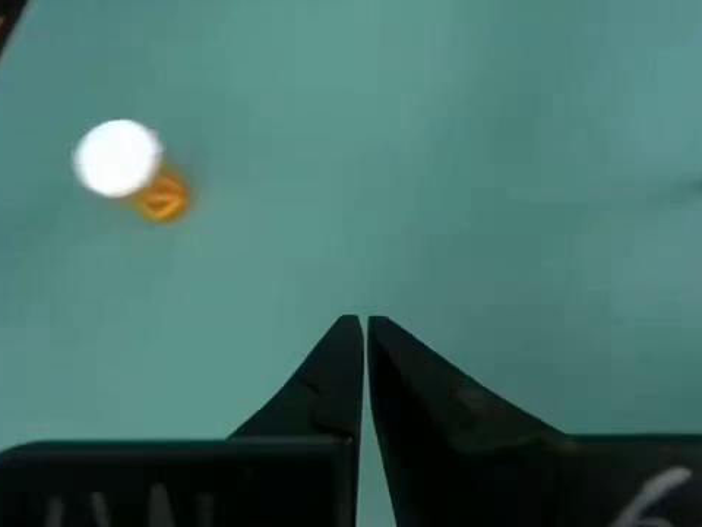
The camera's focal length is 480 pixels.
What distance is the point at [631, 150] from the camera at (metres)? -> 0.311 metres.
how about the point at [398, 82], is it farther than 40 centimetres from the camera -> Nope.
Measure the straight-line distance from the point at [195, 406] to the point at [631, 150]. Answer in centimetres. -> 32.1 centimetres.
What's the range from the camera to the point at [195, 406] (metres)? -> 0.288 metres.
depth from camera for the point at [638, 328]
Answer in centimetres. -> 28.5 centimetres.
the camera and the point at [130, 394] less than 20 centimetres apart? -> Nope.
